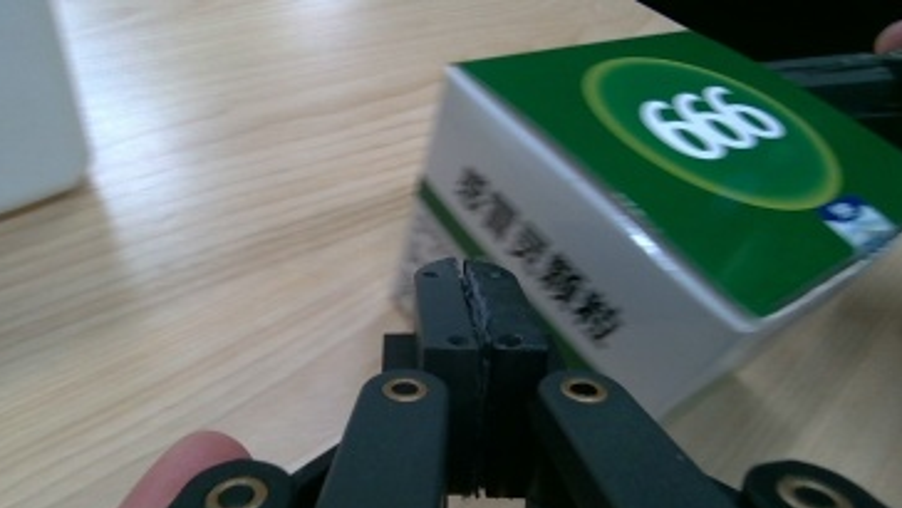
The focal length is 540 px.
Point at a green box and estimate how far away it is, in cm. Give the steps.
Location: (682, 199)
Edges: (438, 119), (828, 292)
Span in pixels = sqrt((828 - 438)^2 + (292 - 119)^2) = 427 px
Actual span ≈ 8.5 cm
Distance from the camera = focal length * actual span / span in pixels = 540 * 8.5 / 427 = 10.7 cm
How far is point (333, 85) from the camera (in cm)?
24.1
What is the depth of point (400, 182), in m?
0.20
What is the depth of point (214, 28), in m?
0.26
